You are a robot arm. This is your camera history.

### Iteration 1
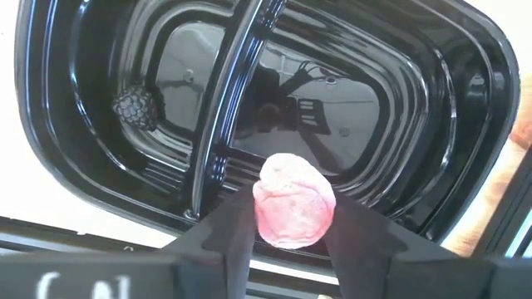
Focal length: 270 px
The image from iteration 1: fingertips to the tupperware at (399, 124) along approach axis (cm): 7

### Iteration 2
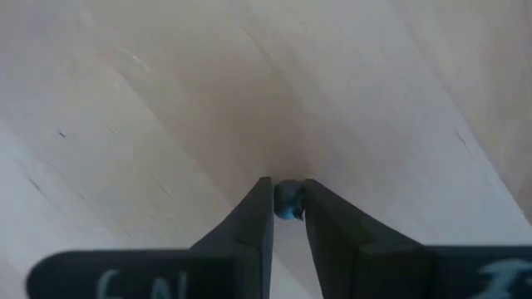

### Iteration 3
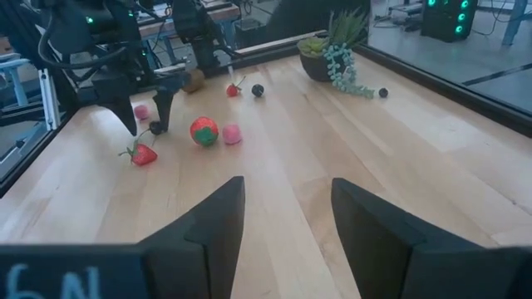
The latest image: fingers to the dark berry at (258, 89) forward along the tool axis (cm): 44
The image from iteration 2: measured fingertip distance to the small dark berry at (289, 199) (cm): 1
